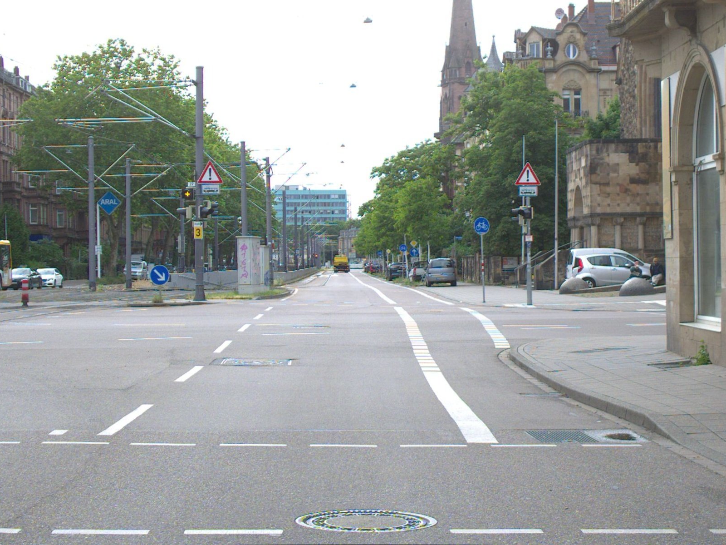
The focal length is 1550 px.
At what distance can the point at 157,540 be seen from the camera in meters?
8.11

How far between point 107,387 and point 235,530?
962cm

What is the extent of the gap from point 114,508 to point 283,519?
106 cm

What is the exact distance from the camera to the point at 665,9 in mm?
20159

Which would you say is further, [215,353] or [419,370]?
[215,353]

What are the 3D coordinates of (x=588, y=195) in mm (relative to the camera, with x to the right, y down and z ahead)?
(11126, -3746, 76878)

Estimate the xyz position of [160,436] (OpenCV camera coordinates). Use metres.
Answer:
(-1.69, 1.36, 12.97)

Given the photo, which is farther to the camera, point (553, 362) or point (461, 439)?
point (553, 362)

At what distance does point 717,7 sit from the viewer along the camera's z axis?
63.3 feet

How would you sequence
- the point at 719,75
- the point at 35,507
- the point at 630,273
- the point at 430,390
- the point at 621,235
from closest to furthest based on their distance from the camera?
the point at 35,507 < the point at 430,390 < the point at 719,75 < the point at 630,273 < the point at 621,235

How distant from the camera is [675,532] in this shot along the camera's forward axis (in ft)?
27.6

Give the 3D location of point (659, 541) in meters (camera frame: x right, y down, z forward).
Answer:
(1.55, 1.40, 8.15)

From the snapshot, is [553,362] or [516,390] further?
[553,362]

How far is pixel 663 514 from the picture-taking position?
8.93m

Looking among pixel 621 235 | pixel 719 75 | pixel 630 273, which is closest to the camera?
pixel 719 75

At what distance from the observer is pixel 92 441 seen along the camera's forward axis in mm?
12460

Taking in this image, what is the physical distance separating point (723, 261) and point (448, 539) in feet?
45.0

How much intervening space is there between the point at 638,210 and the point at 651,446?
199 feet

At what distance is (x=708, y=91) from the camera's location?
20566mm

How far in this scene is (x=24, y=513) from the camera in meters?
8.83

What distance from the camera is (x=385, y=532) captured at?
8402 mm

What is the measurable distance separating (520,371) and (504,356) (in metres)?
2.50

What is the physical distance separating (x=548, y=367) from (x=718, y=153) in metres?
3.68
